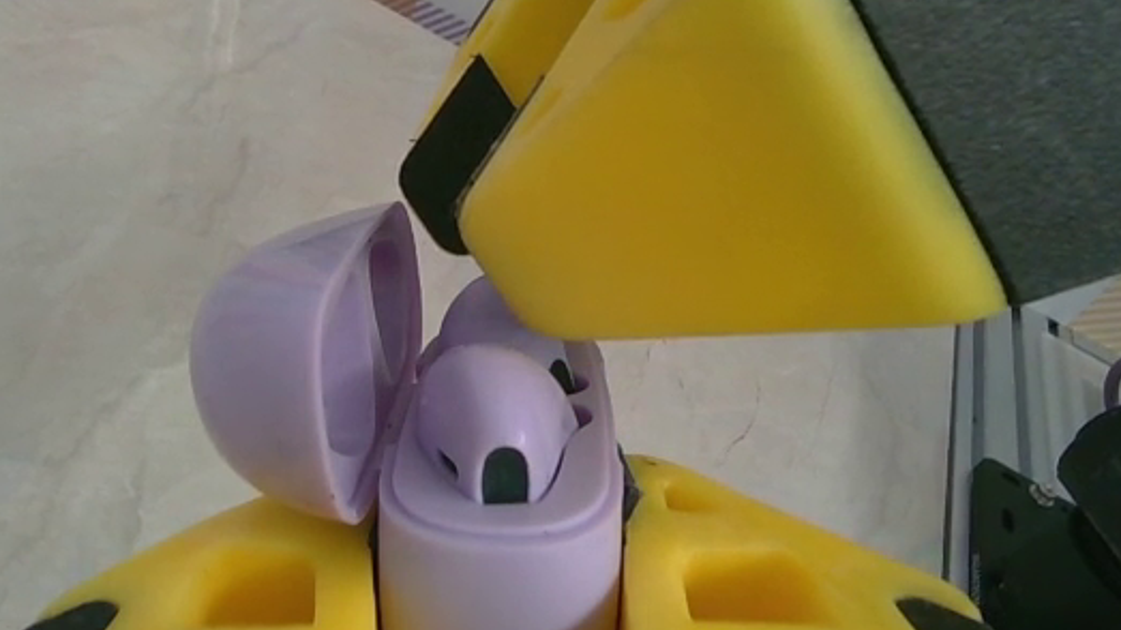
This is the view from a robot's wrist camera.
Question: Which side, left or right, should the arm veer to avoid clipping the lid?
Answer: right

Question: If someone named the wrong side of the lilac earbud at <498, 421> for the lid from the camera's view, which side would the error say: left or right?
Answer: right

